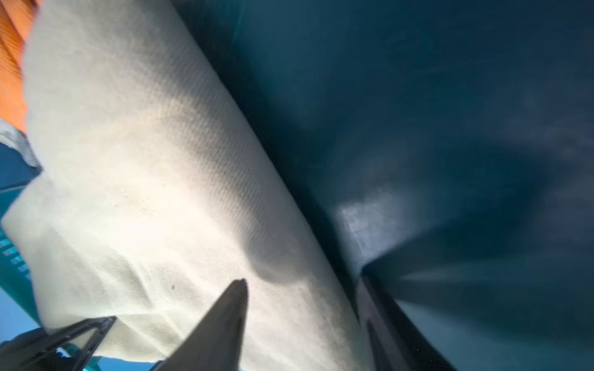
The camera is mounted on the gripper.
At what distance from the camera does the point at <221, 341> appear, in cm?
6.7

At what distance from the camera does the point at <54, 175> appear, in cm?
12.8

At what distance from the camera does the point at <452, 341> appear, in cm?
8.8

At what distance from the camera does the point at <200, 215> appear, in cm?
10.2

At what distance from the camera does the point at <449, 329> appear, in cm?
8.6

